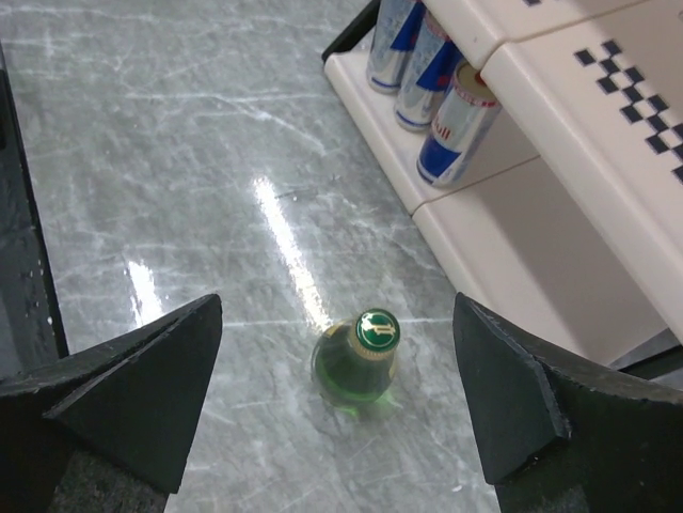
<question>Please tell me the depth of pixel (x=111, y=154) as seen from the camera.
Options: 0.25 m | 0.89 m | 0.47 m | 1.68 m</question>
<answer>0.47 m</answer>
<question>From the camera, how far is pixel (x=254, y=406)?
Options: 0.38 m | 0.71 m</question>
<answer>0.38 m</answer>
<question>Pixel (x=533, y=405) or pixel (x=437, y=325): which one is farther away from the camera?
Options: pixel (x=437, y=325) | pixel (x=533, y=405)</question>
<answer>pixel (x=437, y=325)</answer>
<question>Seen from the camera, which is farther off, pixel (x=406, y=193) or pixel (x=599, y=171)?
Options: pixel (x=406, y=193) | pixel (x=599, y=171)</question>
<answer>pixel (x=406, y=193)</answer>
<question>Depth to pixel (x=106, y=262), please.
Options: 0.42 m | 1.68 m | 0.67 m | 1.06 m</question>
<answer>0.42 m</answer>
